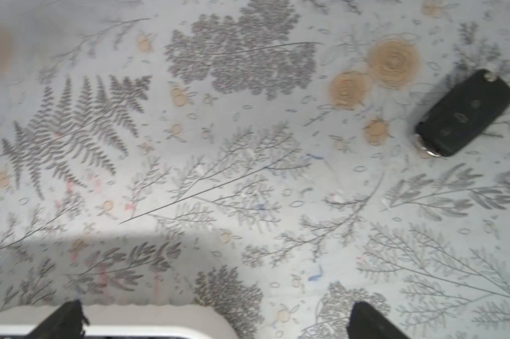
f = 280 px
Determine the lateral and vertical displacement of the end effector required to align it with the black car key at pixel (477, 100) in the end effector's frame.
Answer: Right 7.4 inches / up 1.4 inches
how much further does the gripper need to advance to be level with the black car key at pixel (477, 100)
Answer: 5.3 inches
